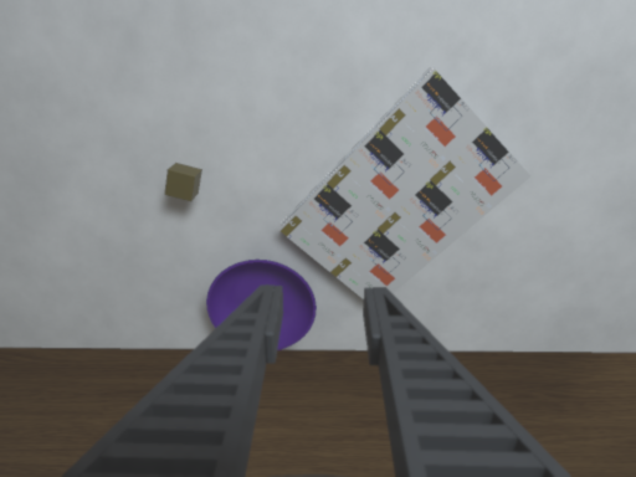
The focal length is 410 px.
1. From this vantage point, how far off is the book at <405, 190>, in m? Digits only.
0.358
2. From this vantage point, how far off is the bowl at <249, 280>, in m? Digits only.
0.408
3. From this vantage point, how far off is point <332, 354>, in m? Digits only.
1.324
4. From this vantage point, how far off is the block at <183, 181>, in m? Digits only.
0.346
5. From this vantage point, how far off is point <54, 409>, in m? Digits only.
1.436
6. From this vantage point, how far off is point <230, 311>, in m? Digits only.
0.418
